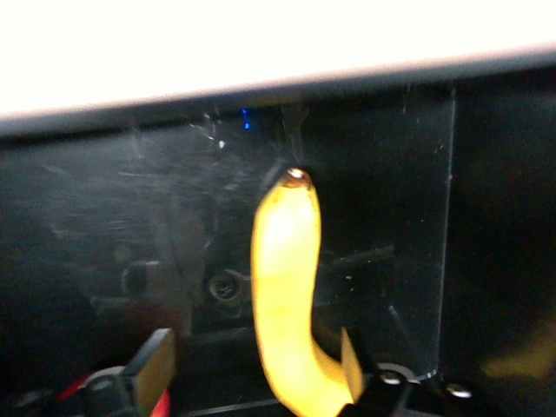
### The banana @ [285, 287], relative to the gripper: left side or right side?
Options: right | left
right

